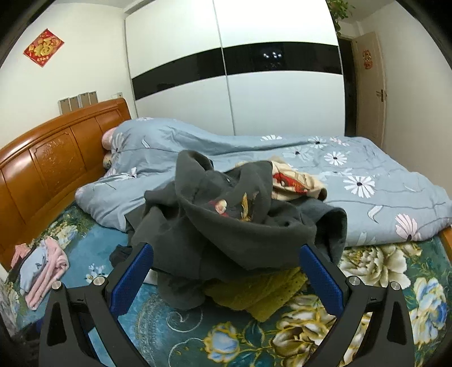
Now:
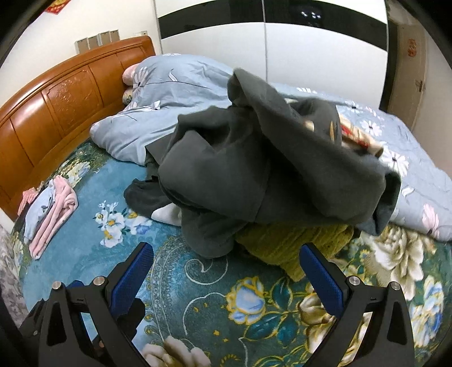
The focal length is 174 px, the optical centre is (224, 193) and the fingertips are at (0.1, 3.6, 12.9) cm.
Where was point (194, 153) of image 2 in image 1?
[152, 230]
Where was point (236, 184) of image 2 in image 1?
[181, 253]
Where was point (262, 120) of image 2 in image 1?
[186, 210]
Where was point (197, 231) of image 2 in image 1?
[168, 289]
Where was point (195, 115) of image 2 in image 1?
[157, 193]
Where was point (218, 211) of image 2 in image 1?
[173, 274]
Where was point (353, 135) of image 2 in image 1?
[296, 183]
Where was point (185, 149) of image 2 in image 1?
[147, 227]
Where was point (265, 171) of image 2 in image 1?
[202, 241]
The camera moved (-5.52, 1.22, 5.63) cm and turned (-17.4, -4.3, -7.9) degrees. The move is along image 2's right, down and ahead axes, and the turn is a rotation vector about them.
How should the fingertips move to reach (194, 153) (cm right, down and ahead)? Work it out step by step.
Match in image 1: (152, 230)
Lens distortion: too large to triangulate
Estimated depth: about 19.8 cm
Right of the camera: about -3.6 cm
Down from the camera: about -4.7 cm
Offset = (right, down, depth) - fingertips = (-3.6, -4.7, 19.8) - (0.1, 3.6, 12.9) = (-3.7, -8.3, 6.9) cm
Between the fingers? no
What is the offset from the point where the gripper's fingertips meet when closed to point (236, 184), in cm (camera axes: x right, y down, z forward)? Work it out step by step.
Match in image 1: (181, 253)
Lens distortion: too large to triangulate
Estimated depth: about 16.4 cm
Right of the camera = (x - centre x) * depth / focal length = (236 - 224) * 16.4 / 174 = 1.1 cm
Down from the camera = (y - centre y) * depth / focal length = (184 - 193) * 16.4 / 174 = -0.8 cm
Offset = (right, down, depth) - fingertips = (1.1, -0.8, 16.4) - (0.1, 3.6, 12.9) = (1.0, -4.4, 3.5) cm
Between the fingers? no
